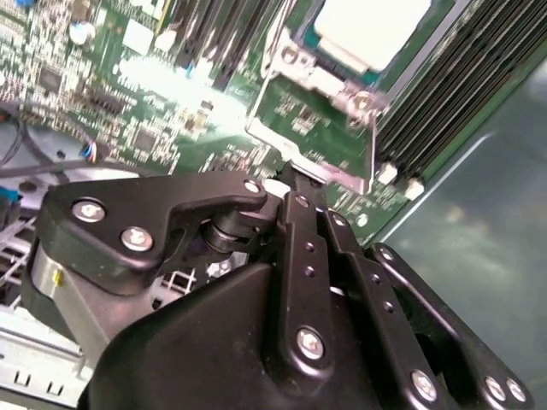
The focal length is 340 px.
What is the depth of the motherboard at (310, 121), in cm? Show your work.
Real size ~ 26.1 cm
Edge pixels: (31, 121), (480, 121)
Apparent size = 480 - 31 = 449 px
Depth = focal length * real size / apparent size = 340 * 26.1 / 449 = 19.8 cm
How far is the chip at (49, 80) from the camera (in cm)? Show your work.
Real size ~ 1.3 cm
Edge pixels: (38, 77), (60, 83)
Apparent size = sqrt((60 - 38)**2 + (83 - 77)**2) = 23 px
Depth = focal length * real size / apparent size = 340 * 1.3 / 23 = 19.2 cm
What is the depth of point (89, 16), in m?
0.169
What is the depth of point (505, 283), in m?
0.255
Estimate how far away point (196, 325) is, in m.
0.066
